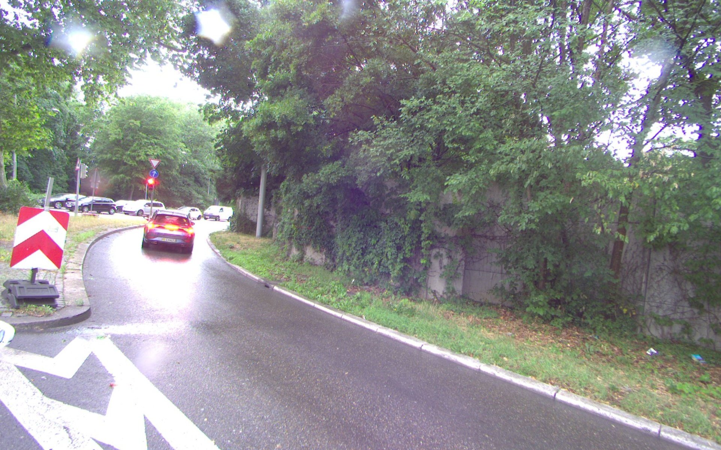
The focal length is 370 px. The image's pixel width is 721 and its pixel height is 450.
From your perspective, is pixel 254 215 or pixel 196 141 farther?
pixel 196 141

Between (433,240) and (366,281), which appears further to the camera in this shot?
(366,281)

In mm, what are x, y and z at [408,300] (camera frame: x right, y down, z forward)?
(1036, 1407, 8312)

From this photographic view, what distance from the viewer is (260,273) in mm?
11502

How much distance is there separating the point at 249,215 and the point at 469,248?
62.3ft

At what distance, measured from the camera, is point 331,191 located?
9.06m

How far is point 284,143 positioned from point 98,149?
58053mm

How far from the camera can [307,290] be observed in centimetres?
943

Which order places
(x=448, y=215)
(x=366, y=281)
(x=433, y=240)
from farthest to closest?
1. (x=366, y=281)
2. (x=433, y=240)
3. (x=448, y=215)

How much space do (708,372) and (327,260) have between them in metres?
10.3

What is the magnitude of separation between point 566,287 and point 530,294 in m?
0.86

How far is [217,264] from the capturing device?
1262 centimetres

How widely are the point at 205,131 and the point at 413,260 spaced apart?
62.9 metres

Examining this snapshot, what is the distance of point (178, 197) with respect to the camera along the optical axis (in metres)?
63.2

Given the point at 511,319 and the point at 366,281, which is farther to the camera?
the point at 366,281

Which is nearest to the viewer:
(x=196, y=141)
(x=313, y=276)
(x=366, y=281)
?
(x=366, y=281)

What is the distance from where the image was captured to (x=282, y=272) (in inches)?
453

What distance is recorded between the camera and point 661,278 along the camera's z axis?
733 centimetres

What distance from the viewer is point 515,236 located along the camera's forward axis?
27.4 ft

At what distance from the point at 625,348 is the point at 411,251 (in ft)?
15.7

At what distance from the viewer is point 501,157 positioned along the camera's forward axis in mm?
5847

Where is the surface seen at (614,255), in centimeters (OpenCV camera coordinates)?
(560, 44, 823)

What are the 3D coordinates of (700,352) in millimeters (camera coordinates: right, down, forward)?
(5752, 1923, 6296)
